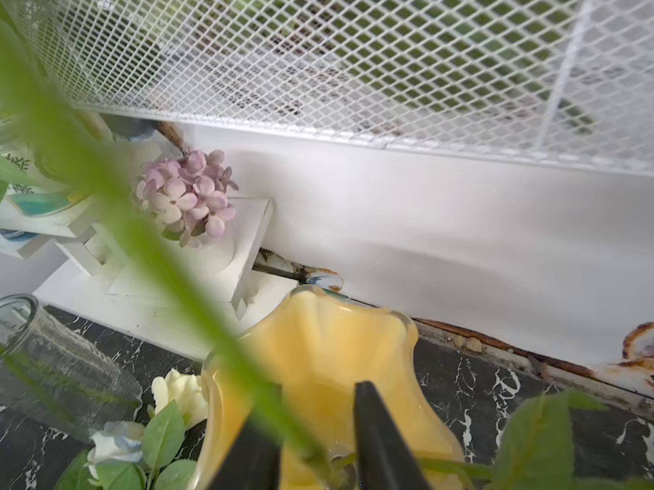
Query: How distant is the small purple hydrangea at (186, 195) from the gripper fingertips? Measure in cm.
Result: 21.6 centimetres.
